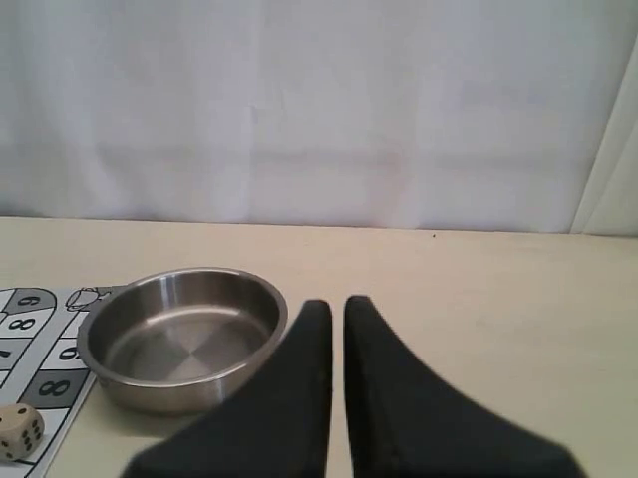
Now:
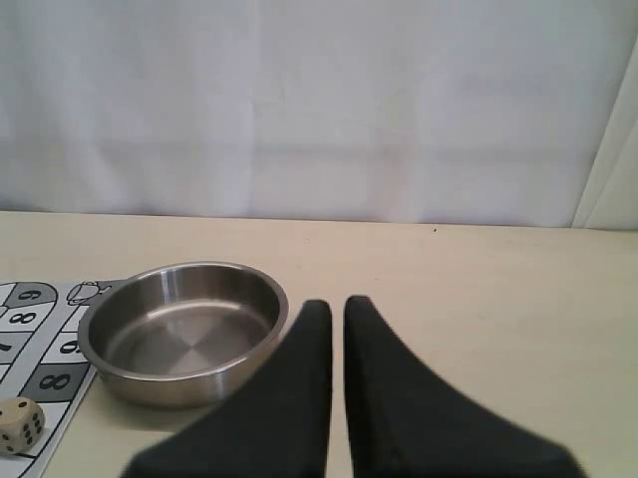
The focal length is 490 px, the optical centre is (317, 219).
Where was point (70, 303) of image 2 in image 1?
[69, 309]
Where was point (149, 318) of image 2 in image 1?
[148, 324]
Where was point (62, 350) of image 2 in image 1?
[61, 356]
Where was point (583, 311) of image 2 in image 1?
[582, 316]
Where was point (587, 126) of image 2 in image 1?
[585, 133]
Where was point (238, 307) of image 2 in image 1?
[237, 313]
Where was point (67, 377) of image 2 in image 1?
[66, 384]
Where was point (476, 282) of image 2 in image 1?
[474, 287]
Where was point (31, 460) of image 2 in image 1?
[30, 467]
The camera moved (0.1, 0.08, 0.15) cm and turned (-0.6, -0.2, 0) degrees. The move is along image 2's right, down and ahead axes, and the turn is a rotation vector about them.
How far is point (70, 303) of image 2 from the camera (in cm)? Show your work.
Match in image 1: (69, 309)
Lens distortion: small
With the camera's turn undone = (69, 309) rotated by (0.6, 0.2, 0) degrees = (72, 304)
Shift in x = 72 − 70 = 2 px, too small to triangulate
Depth ≈ 53.1 cm
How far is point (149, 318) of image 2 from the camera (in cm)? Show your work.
Match in image 1: (148, 324)
Lens distortion: small
With the camera's turn undone = (148, 324) rotated by (0.6, 0.2, 0) degrees = (150, 319)
Shift in x = 150 − 149 = 1 px, too small to triangulate
Depth ≈ 50.1 cm
